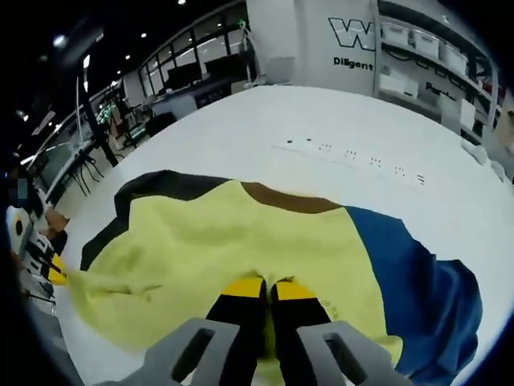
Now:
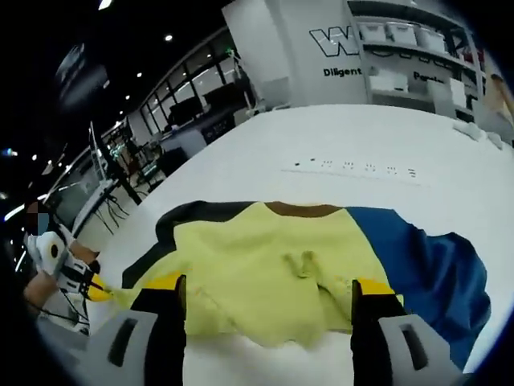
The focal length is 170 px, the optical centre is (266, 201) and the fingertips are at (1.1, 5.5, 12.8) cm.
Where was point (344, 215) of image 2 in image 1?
[342, 215]
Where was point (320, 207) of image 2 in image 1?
[312, 199]
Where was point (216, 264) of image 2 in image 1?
[174, 257]
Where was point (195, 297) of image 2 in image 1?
[140, 297]
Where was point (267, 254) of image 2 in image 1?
[237, 253]
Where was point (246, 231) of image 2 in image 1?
[216, 217]
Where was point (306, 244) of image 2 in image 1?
[289, 247]
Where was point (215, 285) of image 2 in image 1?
[168, 286]
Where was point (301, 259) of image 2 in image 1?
[280, 268]
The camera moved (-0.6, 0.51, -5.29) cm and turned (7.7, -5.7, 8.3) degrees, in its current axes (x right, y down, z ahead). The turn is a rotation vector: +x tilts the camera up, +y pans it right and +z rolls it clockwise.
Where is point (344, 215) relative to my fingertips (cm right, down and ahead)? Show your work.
Match in image 1: (342, 215)
Lens distortion: small
Corrected for the turn = (342, 215) rotated by (-7.7, 5.7, -8.3) degrees = (368, 226)
Shift in x = 368 - 344 = 24 px
Pixels from centre = 368 - 266 = 102 px
Depth = (focal length * move right - pixels from centre * move ahead) / shift = (170 * (-0.6) - 102 * (-5.29)) / 24 = (-102 - (-539.58)) / 24 = 437.58 / 24 = 18.2 cm
Right of the camera ≈ 8.9 cm
Down from the camera ≈ 1.6 cm
Offset = (right, down, depth) - fingertips = (8.9, 1.6, 18.2) - (1.1, 5.5, 12.8) = (7.8, -3.9, 5.4) cm
If I closed now, would that point be between the fingertips? no
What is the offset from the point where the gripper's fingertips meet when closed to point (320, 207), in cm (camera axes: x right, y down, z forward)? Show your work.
Match in image 1: (312, 199)
Lens distortion: small
Corrected for the turn = (312, 199) rotated by (-7.7, 5.7, -8.3) degrees = (332, 214)
Shift in x = 332 - 320 = 12 px
Pixels from centre = 332 - 266 = 66 px
Depth = (focal length * move right - pixels from centre * move ahead) / shift = (170 * (-0.6) - 66 * (-5.29)) / 12 = (-102 - (-349.14)) / 12 = 247.14 / 12 = 20.6 cm
Right of the camera ≈ 6.7 cm
Down from the camera ≈ 0.7 cm
Offset = (right, down, depth) - fingertips = (6.7, 0.7, 20.6) - (1.1, 5.5, 12.8) = (5.6, -4.8, 7.8) cm
If I closed now, would that point be between the fingertips? no
